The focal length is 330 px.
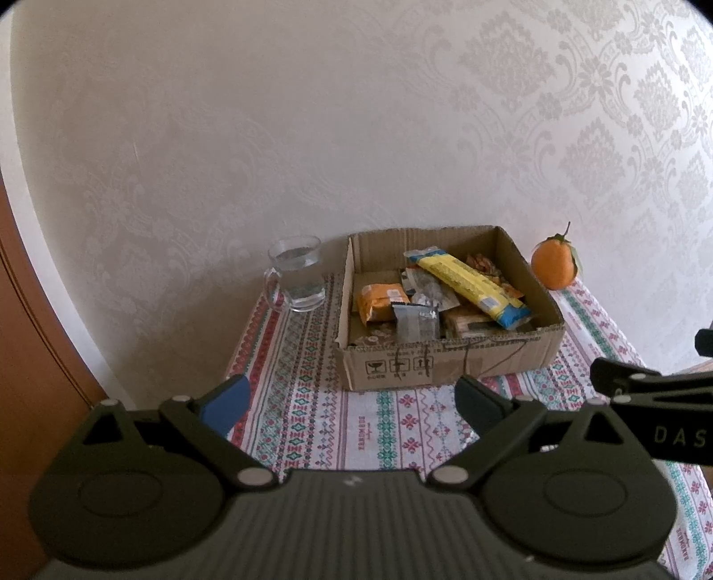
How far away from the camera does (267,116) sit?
16.90 inches

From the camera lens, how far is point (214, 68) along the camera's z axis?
1.240 ft

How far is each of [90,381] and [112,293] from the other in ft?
0.909

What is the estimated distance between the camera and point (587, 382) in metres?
0.316

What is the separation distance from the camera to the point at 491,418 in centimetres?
10.0

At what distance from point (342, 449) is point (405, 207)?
14.50 inches

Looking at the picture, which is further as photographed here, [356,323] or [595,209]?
[595,209]

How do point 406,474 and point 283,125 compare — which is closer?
point 406,474

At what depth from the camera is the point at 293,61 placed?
381mm

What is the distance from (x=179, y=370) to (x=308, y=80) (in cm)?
70.6

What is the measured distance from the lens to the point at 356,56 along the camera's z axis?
1.236ft

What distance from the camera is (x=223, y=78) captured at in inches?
15.35

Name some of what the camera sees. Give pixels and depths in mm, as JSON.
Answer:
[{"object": "box", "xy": [445, 366], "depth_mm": 334}]

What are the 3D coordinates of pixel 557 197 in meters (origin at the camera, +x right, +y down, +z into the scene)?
(0.356, -0.177, 0.476)

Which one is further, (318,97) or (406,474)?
(318,97)

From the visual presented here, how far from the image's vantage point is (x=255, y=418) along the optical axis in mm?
349

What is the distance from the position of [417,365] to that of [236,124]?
0.426 metres

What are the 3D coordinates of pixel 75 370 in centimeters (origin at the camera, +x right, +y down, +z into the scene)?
(-70.8, 17.9, 61.8)
